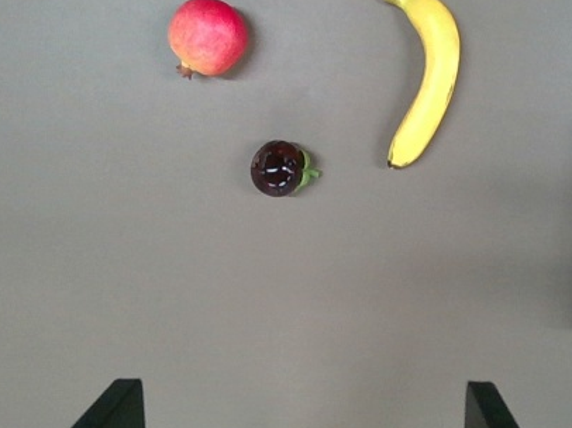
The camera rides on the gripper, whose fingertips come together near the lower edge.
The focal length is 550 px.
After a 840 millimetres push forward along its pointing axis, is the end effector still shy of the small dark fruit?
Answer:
no
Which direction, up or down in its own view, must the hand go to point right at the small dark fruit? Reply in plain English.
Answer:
Up, in its own frame.
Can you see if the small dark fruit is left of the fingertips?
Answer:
yes
